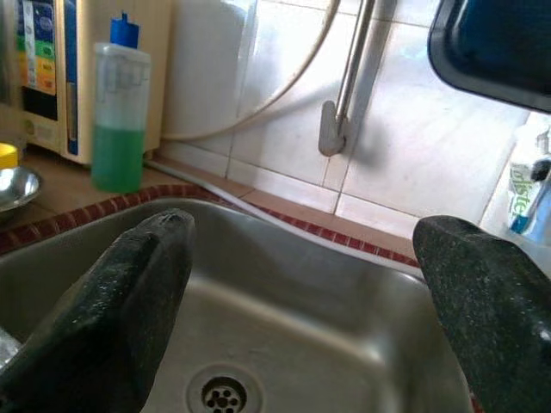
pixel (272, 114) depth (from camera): 0.512m
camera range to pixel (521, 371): 0.059m
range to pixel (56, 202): 0.367m
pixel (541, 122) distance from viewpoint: 0.405m
